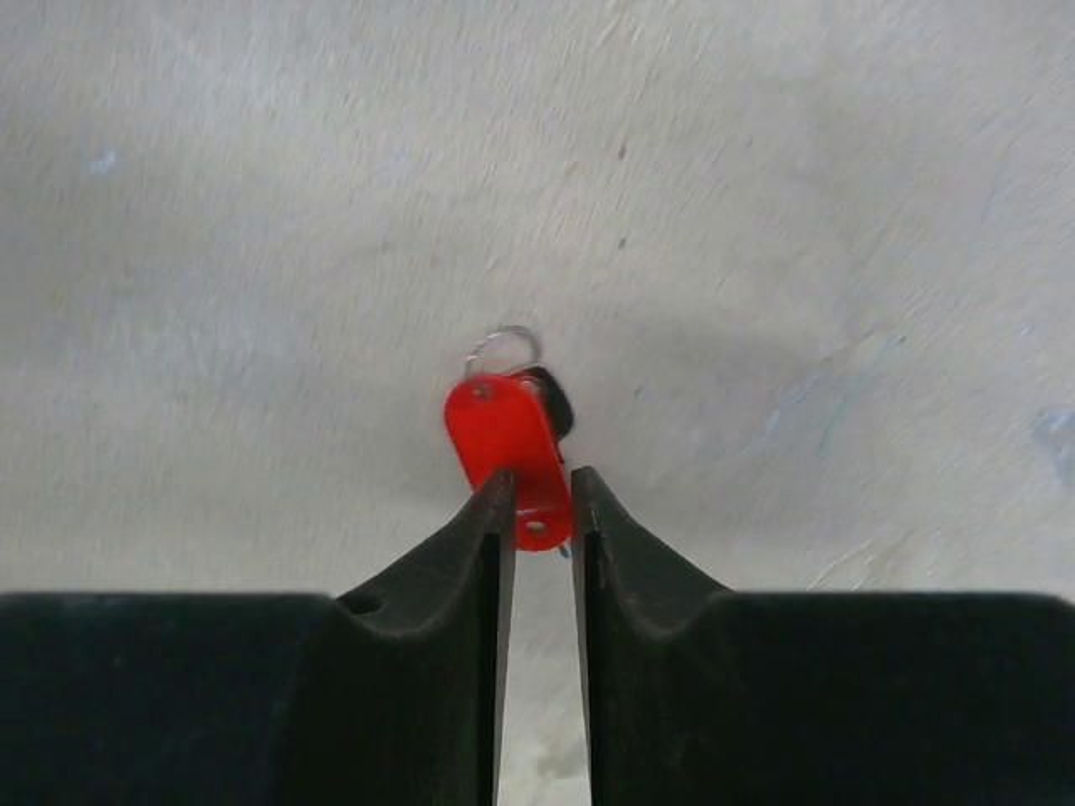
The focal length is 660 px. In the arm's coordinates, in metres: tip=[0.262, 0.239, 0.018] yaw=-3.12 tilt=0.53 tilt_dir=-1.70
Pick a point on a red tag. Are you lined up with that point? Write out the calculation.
Red tag: at (509, 454)
Going straight down, the gripper lands at: (542, 475)
Offset right in the image: about -0.008 m
Offset up in the image: about 0.005 m
Image right, in the arm's axes = (cos(yaw), sin(yaw)) = (cos(-3.12), sin(-3.12)) = (-1.000, -0.022)
Image up, in the arm's axes = (-sin(yaw), cos(yaw)) = (0.022, -1.000)
Move = offset right * image right + offset up * image up = -0.008 * (-1.000, -0.022) + 0.005 * (0.022, -1.000) = (0.008, -0.005) m
Goal = tip + move = (0.262, 0.239) + (0.008, -0.005) = (0.270, 0.234) m
Distance to move = sqrt(0.008^2 + (-0.005)^2) = 0.009 m
Lined up (within 0.02 m)? 0.009 < 0.02, so yes
